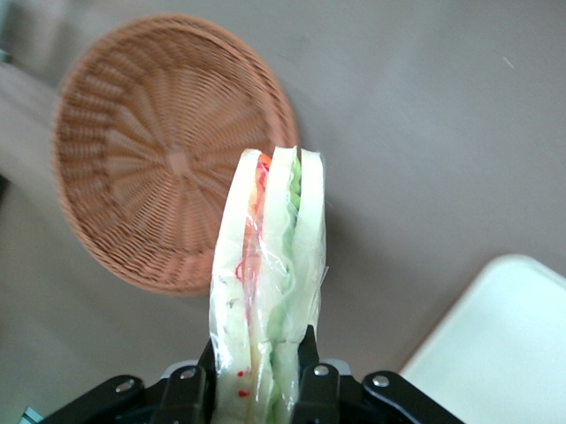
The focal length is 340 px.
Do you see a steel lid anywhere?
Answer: no
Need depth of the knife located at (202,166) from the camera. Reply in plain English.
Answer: I can't spot any knife.
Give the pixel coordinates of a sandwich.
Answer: (270,266)
